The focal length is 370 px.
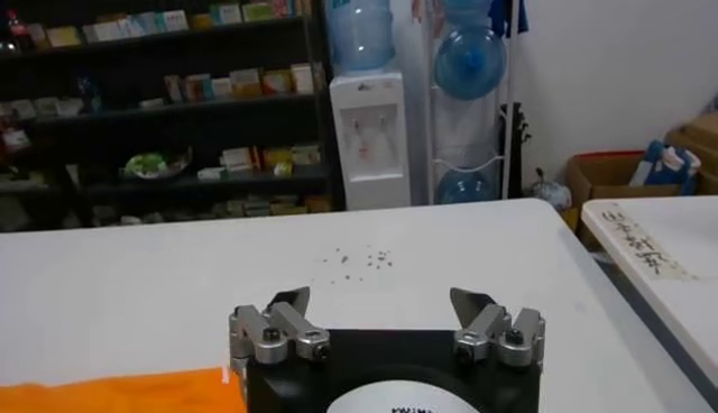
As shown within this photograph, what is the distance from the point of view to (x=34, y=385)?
406 millimetres

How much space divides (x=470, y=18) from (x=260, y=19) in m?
0.903

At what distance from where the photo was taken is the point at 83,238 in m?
0.716

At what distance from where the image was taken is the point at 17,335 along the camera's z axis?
1.608ft

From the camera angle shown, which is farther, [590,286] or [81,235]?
[81,235]

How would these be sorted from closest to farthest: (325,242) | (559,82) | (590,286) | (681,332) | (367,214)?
(681,332), (590,286), (325,242), (367,214), (559,82)

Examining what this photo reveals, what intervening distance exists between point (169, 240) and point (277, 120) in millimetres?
1392

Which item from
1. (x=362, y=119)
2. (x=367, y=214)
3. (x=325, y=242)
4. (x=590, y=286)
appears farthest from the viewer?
(x=362, y=119)

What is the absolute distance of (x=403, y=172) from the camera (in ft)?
5.417

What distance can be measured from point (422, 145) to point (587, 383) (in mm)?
1683

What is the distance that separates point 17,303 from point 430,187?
4.986 feet

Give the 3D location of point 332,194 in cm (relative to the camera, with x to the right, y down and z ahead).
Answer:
(-15.9, -6.8, 189.7)

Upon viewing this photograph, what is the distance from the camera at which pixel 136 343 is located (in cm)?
44.6

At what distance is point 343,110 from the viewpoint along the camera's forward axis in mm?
1527

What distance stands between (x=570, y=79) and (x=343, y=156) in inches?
45.09

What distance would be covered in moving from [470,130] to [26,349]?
1827 millimetres

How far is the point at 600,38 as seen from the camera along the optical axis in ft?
5.409

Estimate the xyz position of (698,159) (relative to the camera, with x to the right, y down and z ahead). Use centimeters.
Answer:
(143.4, -20.5, 156.0)

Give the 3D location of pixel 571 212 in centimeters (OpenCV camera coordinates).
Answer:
(97.4, 2.2, 170.8)

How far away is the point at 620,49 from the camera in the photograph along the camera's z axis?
1.661m

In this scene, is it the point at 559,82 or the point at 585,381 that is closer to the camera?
the point at 585,381

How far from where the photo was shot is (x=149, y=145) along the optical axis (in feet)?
6.805
